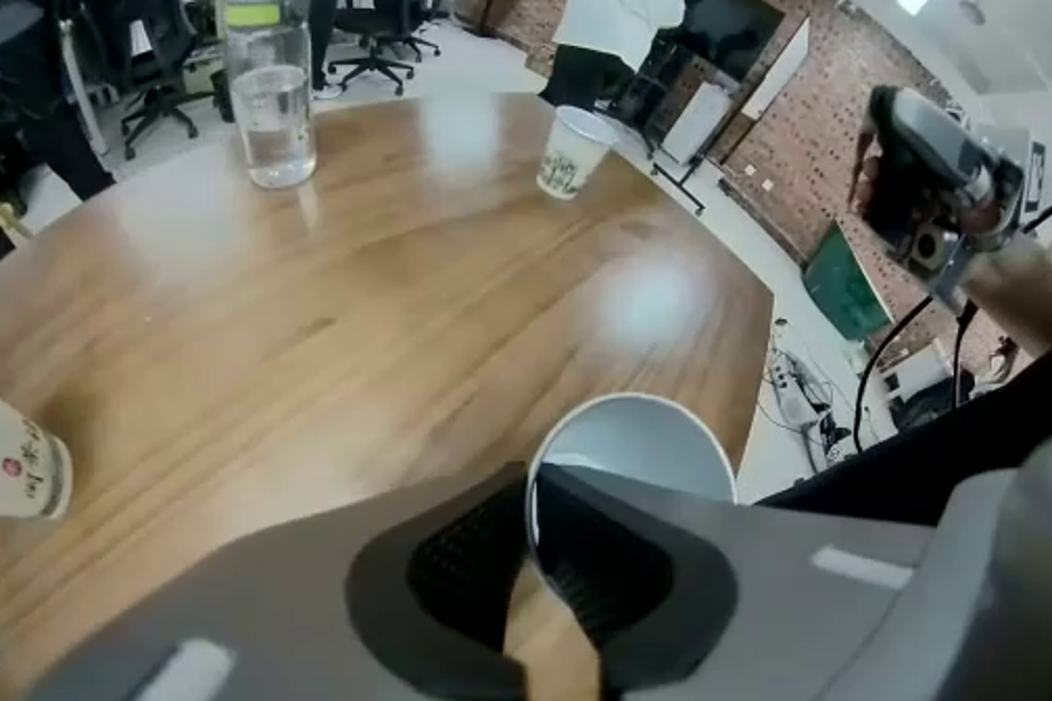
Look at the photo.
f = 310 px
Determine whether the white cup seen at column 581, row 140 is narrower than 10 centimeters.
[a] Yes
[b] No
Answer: [a] Yes
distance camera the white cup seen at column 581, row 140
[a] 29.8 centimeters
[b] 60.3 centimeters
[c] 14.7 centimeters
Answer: [a] 29.8 centimeters
